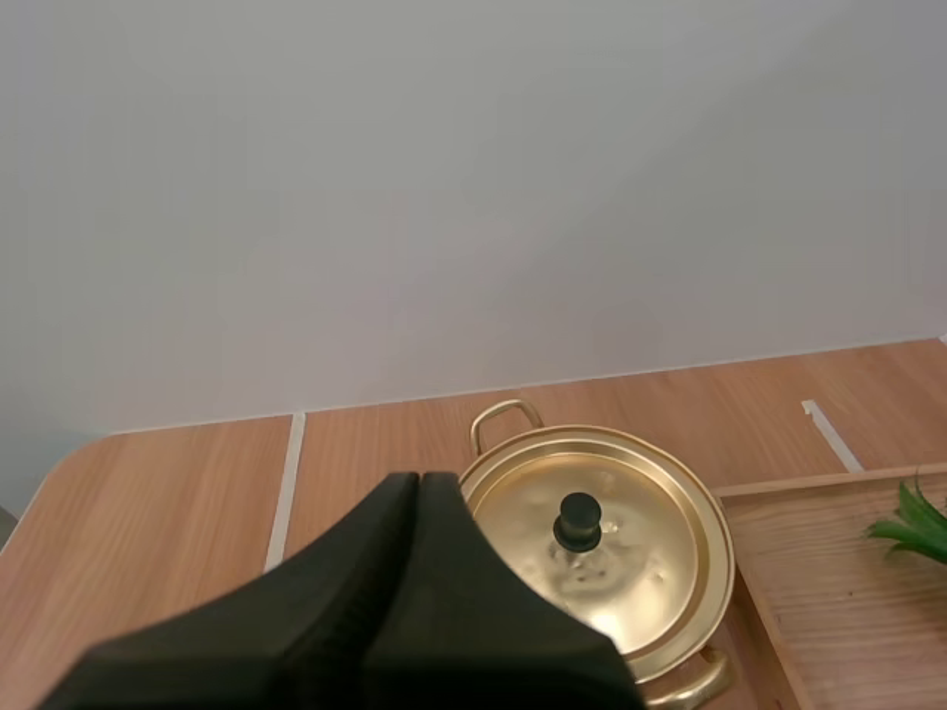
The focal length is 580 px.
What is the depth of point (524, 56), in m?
0.353
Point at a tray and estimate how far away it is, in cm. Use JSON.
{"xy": [847, 627], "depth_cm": 35.1}
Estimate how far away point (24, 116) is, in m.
0.353
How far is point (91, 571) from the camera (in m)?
0.435
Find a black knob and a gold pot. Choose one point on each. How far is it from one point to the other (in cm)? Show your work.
Black knob: at (577, 528), depth ~ 32.0 cm
Gold pot: at (642, 573), depth ~ 32.2 cm
Difference in the image plane ~ 4.5 cm
Depth difference = 32.2 - 32.0 = 0.2 cm
Distance = sqrt(difference in the image plane**2 + depth difference**2) = sqrt(4.5**2 + 0.2**2) = 4.5 cm
